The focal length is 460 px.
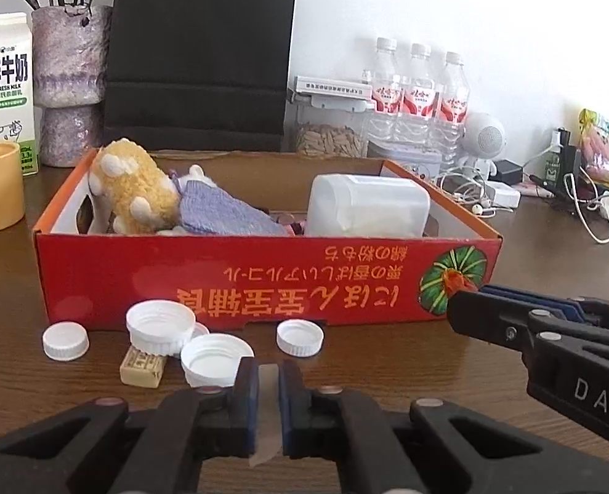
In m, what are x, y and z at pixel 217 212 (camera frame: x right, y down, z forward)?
(-0.074, -0.029, 0.386)

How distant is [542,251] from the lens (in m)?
0.53

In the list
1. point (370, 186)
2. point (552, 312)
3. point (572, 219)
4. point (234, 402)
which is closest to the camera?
point (234, 402)

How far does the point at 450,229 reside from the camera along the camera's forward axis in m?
0.40

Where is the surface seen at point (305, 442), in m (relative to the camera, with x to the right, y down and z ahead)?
(0.001, 0.041, 0.090)

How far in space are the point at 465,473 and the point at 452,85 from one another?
76.3 cm

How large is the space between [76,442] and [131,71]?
24.00 inches

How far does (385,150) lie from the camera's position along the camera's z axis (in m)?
0.66

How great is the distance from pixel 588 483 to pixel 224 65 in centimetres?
62.5

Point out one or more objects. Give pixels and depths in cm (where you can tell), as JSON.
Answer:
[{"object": "red cardboard box", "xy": [273, 285], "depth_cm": 29.4}, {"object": "tan block", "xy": [143, 368], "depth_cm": 23.8}, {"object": "purple cloth", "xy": [223, 218]}, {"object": "yellow plush toy", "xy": [134, 196], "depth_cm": 36.8}, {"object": "clear plastic tub", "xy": [368, 208]}]

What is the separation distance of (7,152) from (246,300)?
0.34 m

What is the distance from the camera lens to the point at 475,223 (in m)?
0.36

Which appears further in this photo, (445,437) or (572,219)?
(572,219)

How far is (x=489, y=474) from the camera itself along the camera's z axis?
6.2 centimetres

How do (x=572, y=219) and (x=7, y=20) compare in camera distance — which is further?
(x=572, y=219)

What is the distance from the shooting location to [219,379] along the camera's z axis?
0.24m

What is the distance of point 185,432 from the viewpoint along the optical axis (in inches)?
2.98

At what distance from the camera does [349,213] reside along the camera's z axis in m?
0.32
